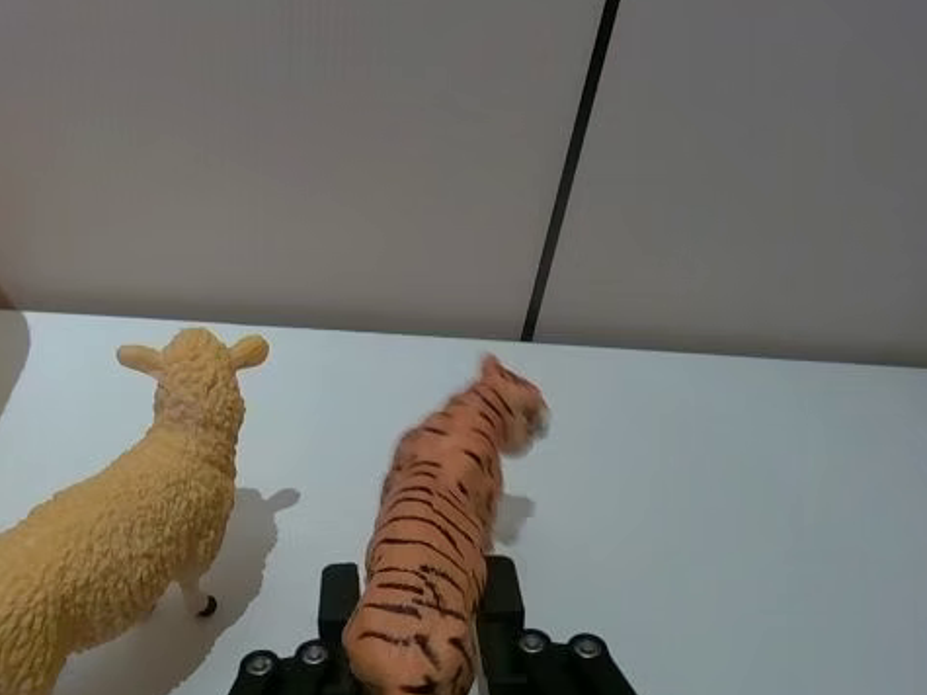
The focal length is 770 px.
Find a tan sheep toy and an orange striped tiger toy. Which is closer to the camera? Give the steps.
Tan sheep toy: pixel (90, 563), depth ~ 13.7 cm
Orange striped tiger toy: pixel (430, 539), depth ~ 15.8 cm
Compare the depths: 13.7 < 15.8
Answer: tan sheep toy
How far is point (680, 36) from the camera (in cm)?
23.2
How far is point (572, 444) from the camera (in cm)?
25.3
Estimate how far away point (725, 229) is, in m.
0.275
